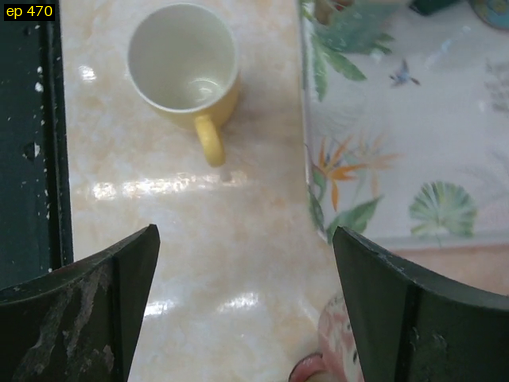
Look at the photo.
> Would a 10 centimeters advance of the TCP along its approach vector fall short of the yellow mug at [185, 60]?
Yes.
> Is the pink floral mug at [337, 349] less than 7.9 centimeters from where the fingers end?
No.
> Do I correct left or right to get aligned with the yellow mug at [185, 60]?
Left.
